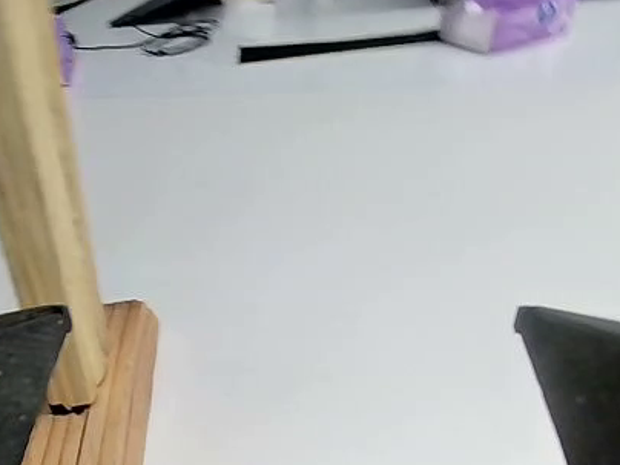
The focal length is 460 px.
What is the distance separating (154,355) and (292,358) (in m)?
0.069

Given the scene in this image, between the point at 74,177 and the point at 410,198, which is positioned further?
the point at 410,198

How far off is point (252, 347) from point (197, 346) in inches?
1.18

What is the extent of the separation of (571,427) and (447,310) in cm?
16.4

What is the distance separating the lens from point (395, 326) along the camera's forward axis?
23.4 cm

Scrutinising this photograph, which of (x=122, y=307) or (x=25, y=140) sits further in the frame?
(x=122, y=307)

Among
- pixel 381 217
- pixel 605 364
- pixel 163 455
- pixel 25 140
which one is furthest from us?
pixel 381 217

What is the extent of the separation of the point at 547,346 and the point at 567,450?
0.062 ft

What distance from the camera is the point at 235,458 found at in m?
0.186

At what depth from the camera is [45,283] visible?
15.9 centimetres

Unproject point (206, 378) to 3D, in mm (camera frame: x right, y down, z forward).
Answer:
(-51, 71, 221)

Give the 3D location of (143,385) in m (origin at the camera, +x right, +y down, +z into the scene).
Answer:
(-0.075, 0.069, 0.205)

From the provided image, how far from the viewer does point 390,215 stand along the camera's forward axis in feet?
1.014

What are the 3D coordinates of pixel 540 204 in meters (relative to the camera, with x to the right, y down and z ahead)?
(0.146, -0.017, 0.300)

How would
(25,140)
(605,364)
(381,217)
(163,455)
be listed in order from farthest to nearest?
1. (381,217)
2. (163,455)
3. (25,140)
4. (605,364)

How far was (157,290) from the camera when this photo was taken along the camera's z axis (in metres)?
0.277

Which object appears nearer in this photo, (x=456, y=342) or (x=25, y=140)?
(x=25, y=140)

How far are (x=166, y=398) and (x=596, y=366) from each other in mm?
192

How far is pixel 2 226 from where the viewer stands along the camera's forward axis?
0.151m

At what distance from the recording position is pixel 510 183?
322 millimetres

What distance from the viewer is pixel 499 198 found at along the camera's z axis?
311 millimetres

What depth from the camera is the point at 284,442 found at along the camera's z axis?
0.189m

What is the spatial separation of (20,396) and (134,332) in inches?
5.75
